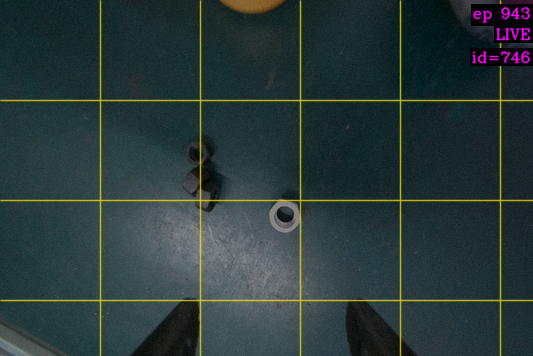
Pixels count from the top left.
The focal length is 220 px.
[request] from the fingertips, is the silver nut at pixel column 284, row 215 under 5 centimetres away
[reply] No.
